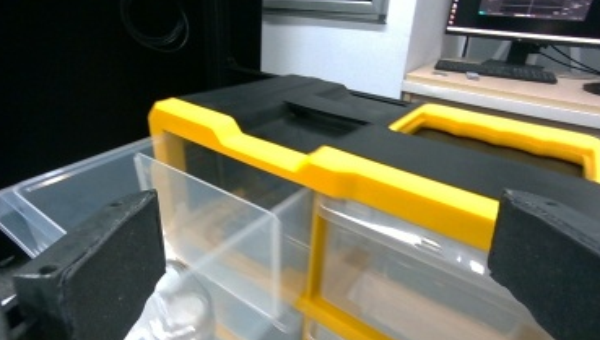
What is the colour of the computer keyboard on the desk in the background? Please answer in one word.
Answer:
Black
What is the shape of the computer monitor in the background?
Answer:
The computer monitor appears to be rectangular.
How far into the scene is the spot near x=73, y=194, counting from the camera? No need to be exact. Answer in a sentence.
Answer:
It's roughly 19 centimeters from the lens.
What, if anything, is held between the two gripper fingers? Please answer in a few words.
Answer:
Nothing is firmly held.
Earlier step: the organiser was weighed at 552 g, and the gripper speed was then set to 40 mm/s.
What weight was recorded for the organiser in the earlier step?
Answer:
The recorded weight of the organiser was 552 g.
